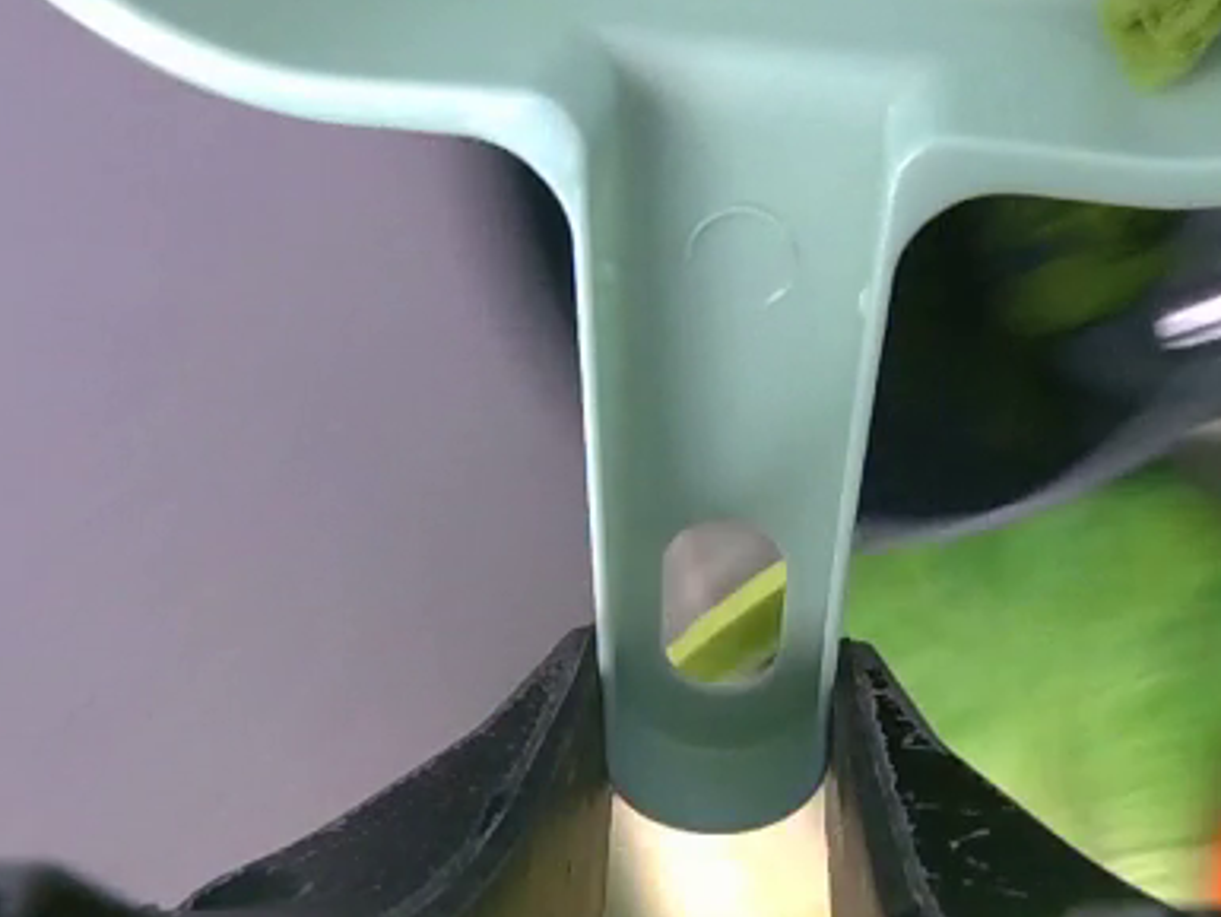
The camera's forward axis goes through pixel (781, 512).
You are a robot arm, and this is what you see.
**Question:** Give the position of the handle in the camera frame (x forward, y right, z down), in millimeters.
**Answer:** 108, -4, -24

